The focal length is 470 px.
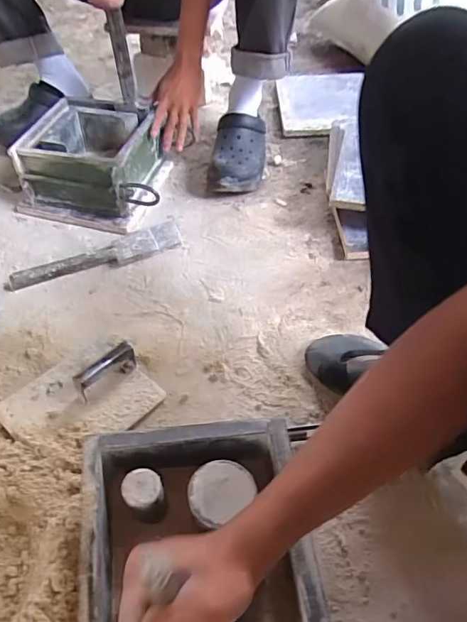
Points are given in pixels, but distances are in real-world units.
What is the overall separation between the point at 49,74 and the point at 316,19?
0.774m

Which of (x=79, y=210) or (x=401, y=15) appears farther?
(x=401, y=15)

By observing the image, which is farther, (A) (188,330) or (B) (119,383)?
(A) (188,330)

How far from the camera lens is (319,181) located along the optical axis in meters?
1.035

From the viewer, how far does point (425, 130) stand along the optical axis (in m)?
0.510

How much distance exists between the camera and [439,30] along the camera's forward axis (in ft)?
1.458

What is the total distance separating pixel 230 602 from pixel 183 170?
0.928 meters

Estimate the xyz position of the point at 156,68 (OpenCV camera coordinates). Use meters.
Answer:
(-0.187, -0.572, 1.159)

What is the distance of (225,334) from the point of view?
30.86 inches

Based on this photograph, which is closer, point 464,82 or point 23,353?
point 464,82

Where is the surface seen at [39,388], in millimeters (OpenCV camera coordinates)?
(-298, 118, 686)

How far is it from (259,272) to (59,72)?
636mm

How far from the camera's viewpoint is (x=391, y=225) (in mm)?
566

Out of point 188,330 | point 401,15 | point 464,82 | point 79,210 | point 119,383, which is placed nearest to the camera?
point 464,82

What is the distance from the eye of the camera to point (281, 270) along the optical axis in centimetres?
87.1

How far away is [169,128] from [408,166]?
61.6cm

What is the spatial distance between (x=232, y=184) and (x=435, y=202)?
0.488 meters

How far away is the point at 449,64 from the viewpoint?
1.539 ft

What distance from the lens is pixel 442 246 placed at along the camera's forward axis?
0.567 metres

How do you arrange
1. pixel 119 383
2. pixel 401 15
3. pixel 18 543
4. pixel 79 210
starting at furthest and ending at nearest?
pixel 401 15 → pixel 79 210 → pixel 119 383 → pixel 18 543

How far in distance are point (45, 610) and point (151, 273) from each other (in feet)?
1.835

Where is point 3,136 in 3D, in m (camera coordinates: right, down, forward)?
(-0.505, -0.380, 1.026)

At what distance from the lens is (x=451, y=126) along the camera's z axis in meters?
0.509
